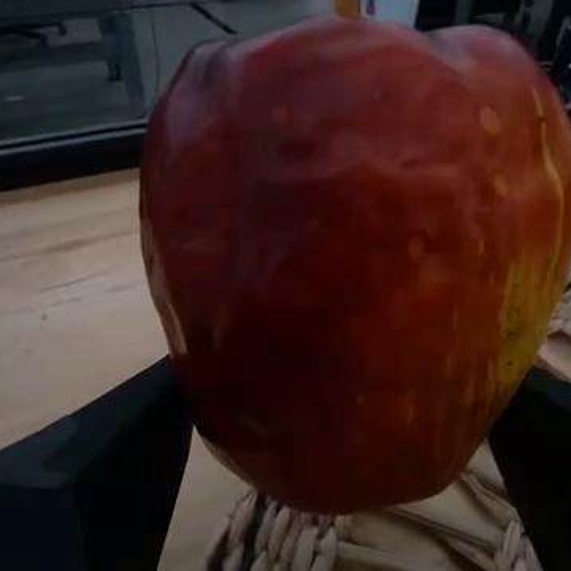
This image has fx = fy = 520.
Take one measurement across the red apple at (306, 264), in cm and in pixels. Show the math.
True size: about 6.3 cm
Edge pixels: (145, 264), (570, 264)
Size in the image = 570 - 145 = 425 px
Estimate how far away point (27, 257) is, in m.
0.22
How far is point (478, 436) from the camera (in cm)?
7.8
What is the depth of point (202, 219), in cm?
6.7
